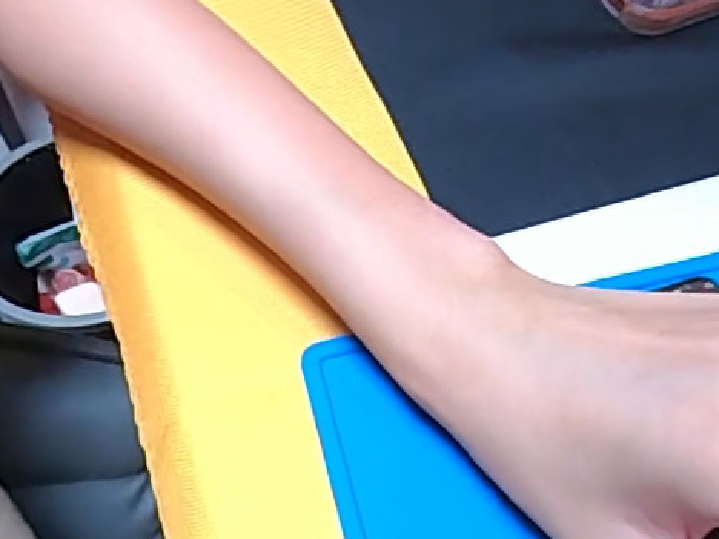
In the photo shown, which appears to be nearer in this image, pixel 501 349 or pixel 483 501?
pixel 501 349

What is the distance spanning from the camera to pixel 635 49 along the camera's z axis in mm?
335

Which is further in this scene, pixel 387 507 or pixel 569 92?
pixel 569 92

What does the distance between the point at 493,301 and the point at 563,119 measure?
114 mm

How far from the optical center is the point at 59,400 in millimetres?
452

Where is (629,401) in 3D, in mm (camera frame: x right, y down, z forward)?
(60, 30, 195)

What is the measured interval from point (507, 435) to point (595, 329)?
0.112 ft

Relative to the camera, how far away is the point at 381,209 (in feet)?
0.816

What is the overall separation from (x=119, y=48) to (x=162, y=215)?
5.8 centimetres

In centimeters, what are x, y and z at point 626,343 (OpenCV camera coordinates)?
(6.4, 1.8, 20.8)

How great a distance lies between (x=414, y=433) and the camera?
252 mm

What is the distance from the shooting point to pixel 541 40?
13.30 inches

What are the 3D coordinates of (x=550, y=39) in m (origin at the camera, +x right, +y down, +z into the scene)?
(0.074, -0.089, 0.338)

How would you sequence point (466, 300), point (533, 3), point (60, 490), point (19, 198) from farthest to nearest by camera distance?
point (19, 198) > point (60, 490) > point (533, 3) > point (466, 300)

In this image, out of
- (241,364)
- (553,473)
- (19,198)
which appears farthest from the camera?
(19,198)

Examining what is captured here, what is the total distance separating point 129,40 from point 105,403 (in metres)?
0.247

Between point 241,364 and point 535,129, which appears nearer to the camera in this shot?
point 241,364

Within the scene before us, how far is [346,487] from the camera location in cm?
24.9

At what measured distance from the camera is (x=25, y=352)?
44.9cm

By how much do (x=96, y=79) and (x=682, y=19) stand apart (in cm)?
22.0

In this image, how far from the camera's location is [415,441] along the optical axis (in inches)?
9.89

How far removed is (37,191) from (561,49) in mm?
728

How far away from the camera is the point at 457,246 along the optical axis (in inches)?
9.51
